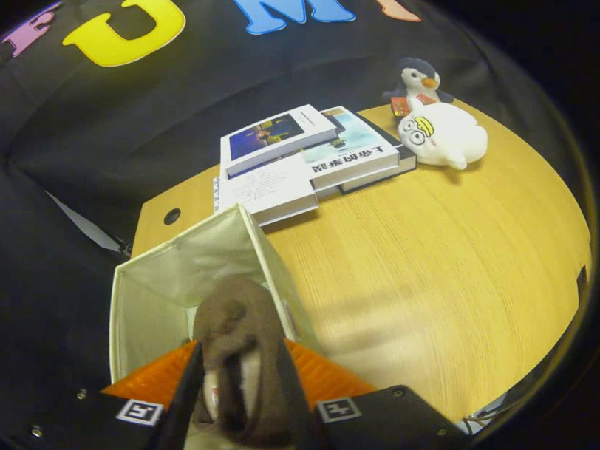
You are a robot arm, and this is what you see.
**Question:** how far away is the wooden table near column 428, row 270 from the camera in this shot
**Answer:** About 12.3 inches

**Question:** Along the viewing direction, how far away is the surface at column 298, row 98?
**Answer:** About 24.7 inches

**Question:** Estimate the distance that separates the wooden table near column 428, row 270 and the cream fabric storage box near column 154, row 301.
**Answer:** About 15.6 inches

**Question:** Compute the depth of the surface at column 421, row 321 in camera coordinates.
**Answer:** About 10.7 inches

